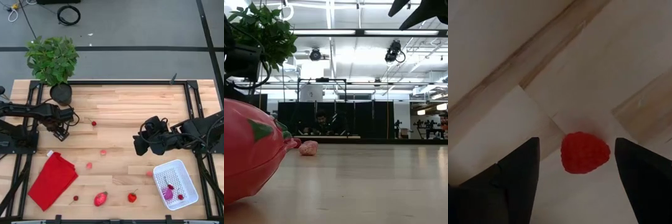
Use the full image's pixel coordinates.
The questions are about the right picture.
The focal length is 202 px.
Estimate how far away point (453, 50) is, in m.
0.116
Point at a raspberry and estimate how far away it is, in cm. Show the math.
Location: (585, 152)
Edges: (560, 152), (610, 152)
Span in the image = 610 - 560 = 50 px
Physical span ≈ 2.8 cm
Depth = focal length * physical span / span in the image = 202 * 2.8 / 50 = 11.3 cm
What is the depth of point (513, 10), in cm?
10.4
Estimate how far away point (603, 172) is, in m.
0.131
